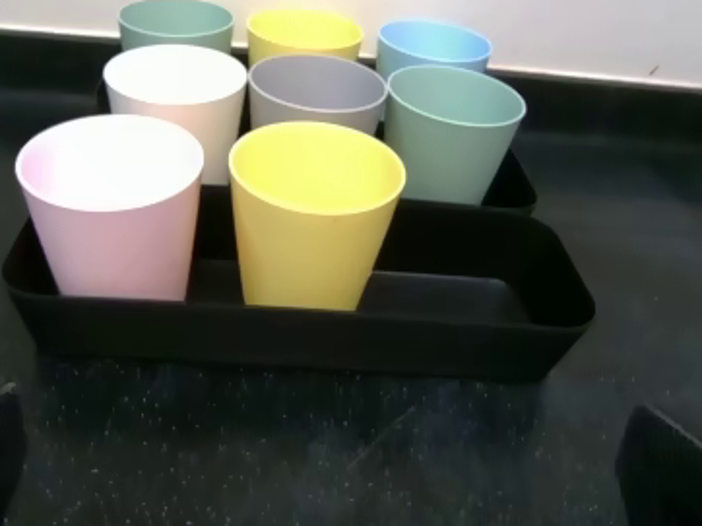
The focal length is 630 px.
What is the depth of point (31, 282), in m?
0.288
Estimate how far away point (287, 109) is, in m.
0.316
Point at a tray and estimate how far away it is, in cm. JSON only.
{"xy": [493, 334], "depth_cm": 27.2}
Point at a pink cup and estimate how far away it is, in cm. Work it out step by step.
Pixel: (111, 167)
Edge pixels: (103, 296), (111, 114)
Span in the image = √((111 - 103)² + (296 - 114)²) = 182 px
Real span ≈ 8.5 cm
Distance = focal length · real span / span in the image = 630 · 8.5 / 182 = 29.4 cm
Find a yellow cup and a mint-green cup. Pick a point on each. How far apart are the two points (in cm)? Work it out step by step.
Yellow cup: at (317, 175), depth ≈ 30.6 cm
Mint-green cup: at (443, 129), depth ≈ 32.1 cm
Difference across the image ≈ 7.0 cm
Depth difference = 32.1 - 30.6 = 1.5 cm
Straight-line distance = √(difference across the image² + depth difference²) = √(7.0² + 1.5²) = 7.2 cm
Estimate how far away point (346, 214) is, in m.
0.244
